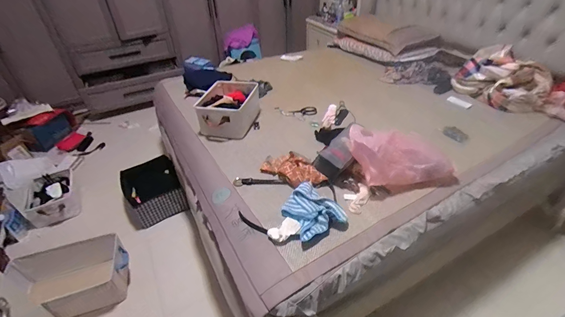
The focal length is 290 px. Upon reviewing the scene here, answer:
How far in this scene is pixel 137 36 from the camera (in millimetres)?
2219

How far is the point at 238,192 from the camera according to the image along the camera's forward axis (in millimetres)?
1144

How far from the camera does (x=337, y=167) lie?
3.673 feet

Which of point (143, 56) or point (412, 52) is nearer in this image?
point (412, 52)

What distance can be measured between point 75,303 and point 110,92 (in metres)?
1.57

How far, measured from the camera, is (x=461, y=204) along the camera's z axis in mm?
1085

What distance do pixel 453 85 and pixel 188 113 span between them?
1497 mm

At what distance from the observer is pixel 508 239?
153.1 cm

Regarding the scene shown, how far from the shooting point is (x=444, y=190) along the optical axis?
112.3 cm

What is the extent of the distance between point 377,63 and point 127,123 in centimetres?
188.8

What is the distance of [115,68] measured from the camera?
2.19 meters

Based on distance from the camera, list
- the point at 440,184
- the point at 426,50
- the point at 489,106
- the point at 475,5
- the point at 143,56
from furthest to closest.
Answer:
the point at 143,56 > the point at 426,50 > the point at 475,5 > the point at 489,106 > the point at 440,184

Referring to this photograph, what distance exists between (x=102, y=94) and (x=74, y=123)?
0.970ft

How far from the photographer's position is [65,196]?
1.61 meters

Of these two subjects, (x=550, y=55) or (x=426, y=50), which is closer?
(x=550, y=55)

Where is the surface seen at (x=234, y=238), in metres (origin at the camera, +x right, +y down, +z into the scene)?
(-0.167, 0.277, 1.017)

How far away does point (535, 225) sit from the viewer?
1.54 metres

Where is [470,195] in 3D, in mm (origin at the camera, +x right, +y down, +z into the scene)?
(706, 138, 1105)

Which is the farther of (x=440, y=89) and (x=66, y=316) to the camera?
(x=440, y=89)

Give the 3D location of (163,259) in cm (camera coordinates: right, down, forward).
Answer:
(-62.3, 53.0, 154.4)

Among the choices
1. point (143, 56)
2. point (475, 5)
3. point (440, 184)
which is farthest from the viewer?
point (143, 56)

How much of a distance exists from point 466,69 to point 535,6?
43.9cm

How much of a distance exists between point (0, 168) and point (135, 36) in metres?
1.22
